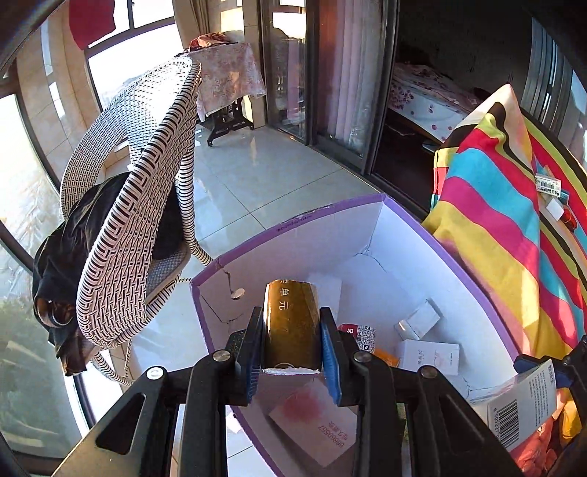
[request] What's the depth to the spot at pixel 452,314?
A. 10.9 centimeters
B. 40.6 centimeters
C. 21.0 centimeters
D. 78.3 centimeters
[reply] C
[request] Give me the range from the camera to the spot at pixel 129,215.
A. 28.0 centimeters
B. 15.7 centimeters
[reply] B
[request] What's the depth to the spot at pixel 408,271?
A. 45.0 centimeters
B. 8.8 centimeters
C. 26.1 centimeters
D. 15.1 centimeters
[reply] C
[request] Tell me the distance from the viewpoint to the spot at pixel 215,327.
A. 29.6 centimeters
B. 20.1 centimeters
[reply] B
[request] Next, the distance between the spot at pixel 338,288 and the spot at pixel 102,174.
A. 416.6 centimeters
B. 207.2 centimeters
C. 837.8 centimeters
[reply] B
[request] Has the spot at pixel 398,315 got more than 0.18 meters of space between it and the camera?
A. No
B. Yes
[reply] B
